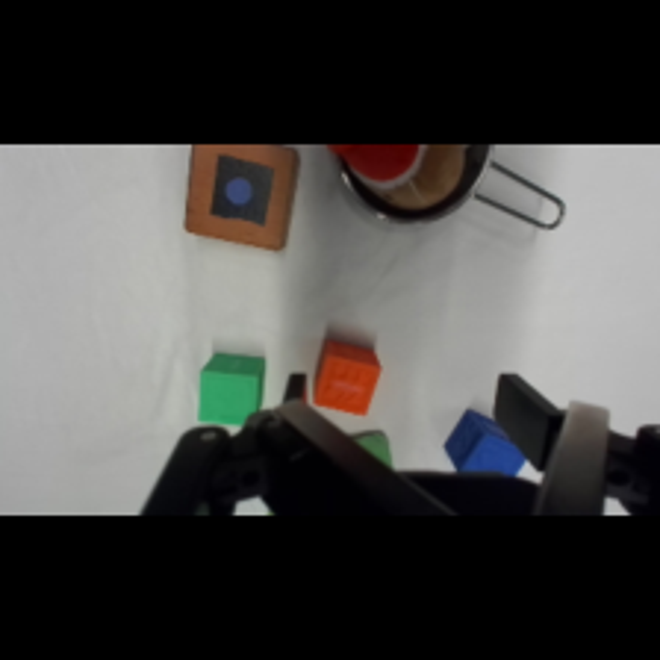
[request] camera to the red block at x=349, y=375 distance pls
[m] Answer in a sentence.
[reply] The depth of the red block at x=349, y=375 is 0.343 m.
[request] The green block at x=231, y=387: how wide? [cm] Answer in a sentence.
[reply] The width across the green block at x=231, y=387 works out to 5.7 cm.
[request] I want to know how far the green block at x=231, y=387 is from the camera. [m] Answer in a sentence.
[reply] From the lens, the green block at x=231, y=387 is about 0.347 m away.
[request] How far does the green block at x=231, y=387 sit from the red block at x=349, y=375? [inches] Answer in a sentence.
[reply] The red block at x=349, y=375 and the green block at x=231, y=387 sit about 4.5 in from each other.
